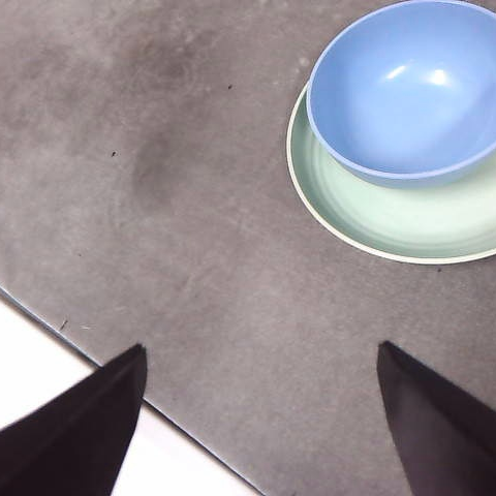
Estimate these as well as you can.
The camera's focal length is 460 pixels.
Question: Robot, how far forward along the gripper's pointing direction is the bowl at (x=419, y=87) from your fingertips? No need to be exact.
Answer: 275 millimetres

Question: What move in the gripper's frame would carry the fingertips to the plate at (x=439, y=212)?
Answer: 121 millimetres to the right; 22 millimetres down; 202 millimetres forward

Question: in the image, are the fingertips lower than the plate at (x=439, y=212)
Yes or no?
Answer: Yes

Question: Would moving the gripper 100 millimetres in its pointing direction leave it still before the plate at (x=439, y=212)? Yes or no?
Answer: Yes

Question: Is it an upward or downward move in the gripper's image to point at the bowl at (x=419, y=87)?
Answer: Up

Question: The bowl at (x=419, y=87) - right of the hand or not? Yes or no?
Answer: Yes

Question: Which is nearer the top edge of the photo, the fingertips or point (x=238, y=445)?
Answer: The fingertips

